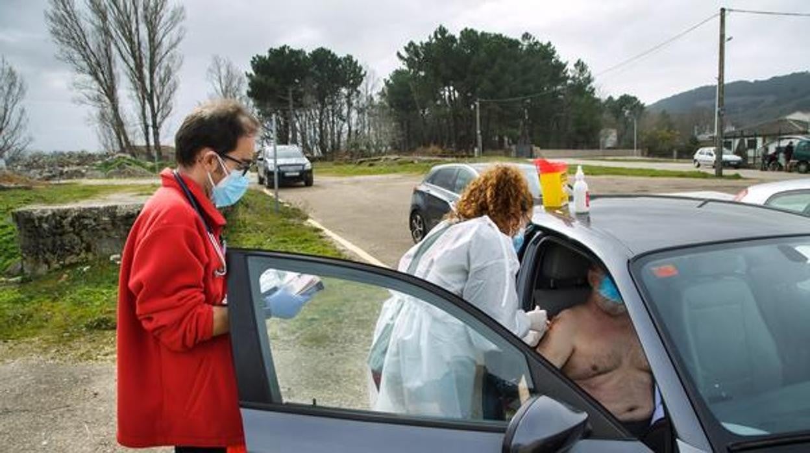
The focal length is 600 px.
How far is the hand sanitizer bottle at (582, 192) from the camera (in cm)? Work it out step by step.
Endpoints: (579, 165), (582, 213)
Actual size ≈ 23.1 cm
Size in the image = sqrt((582 - 579)^2 + (213 - 165)^2) = 48 px
Distance from the camera = focal length * actual size / size in the image = 600 * 23.1 / 48 = 288.8 cm
